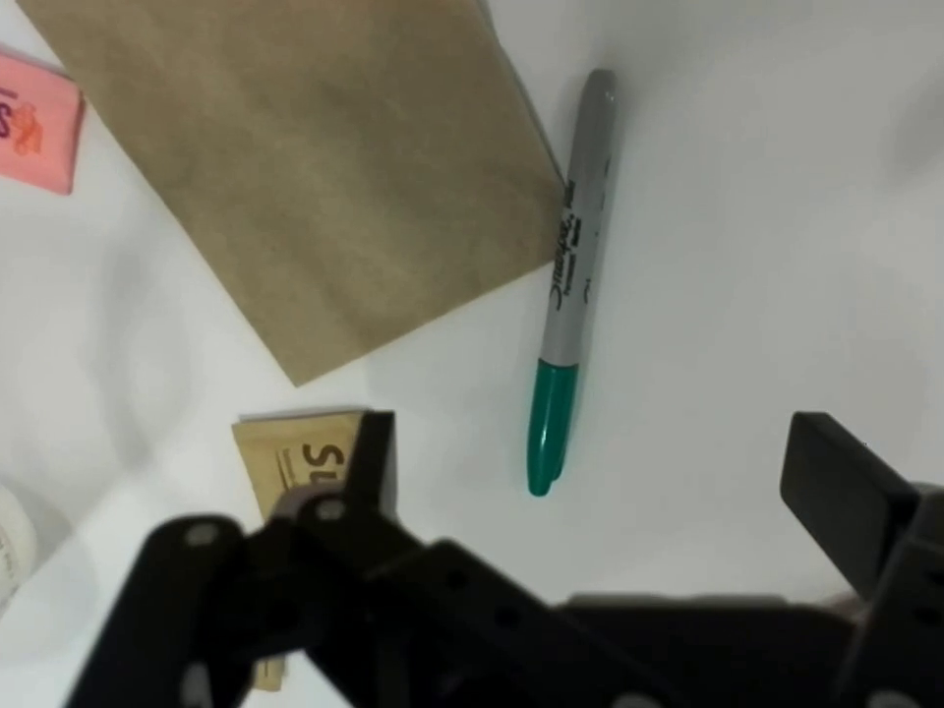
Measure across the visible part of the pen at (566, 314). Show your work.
Real size ≈ 13.5 cm
Edges: (539, 496), (603, 70)
Apparent size = √((603 − 539)² + (496 − 70)²) = 431 px
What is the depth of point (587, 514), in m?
0.258
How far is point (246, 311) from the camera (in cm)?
22.8
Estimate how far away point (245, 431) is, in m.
0.244
